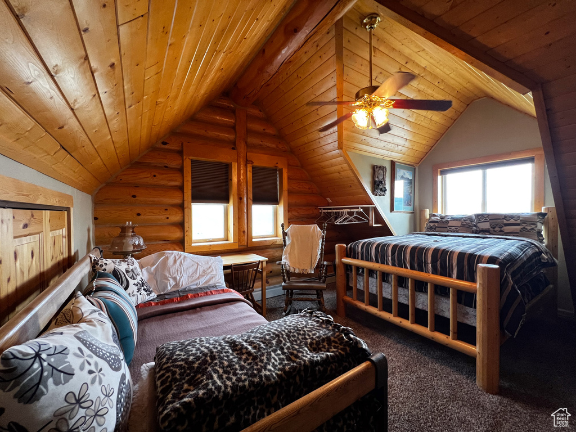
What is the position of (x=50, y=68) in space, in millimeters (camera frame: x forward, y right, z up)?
(750, -736, 457)

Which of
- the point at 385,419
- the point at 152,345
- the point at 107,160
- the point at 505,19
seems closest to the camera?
the point at 385,419

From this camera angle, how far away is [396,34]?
8.26 feet

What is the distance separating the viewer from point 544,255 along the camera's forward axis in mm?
2562

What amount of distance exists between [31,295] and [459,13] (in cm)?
305

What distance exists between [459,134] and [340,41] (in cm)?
273

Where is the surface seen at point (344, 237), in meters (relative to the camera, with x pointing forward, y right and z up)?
(4.64, 1.09, -0.42)

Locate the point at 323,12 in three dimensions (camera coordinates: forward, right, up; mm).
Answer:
(1924, 280, 1625)

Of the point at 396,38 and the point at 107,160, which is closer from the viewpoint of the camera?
the point at 107,160

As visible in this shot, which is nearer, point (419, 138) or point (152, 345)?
point (152, 345)

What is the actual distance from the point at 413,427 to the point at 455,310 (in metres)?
0.92

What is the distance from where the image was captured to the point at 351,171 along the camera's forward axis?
3.51m

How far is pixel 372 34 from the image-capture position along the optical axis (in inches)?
98.8

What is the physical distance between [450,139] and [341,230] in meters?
2.37

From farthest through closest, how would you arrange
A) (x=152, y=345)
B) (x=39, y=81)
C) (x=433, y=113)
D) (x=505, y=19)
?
1. (x=433, y=113)
2. (x=505, y=19)
3. (x=152, y=345)
4. (x=39, y=81)

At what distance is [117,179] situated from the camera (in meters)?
2.77

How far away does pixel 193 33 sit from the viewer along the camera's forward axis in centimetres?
125

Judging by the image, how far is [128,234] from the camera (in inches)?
90.4

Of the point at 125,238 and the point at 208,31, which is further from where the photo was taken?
the point at 125,238

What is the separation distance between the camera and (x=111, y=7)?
0.71 meters

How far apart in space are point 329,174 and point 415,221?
197 centimetres

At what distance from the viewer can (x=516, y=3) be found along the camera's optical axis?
57.8 inches

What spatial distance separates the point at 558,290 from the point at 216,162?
15.3 feet
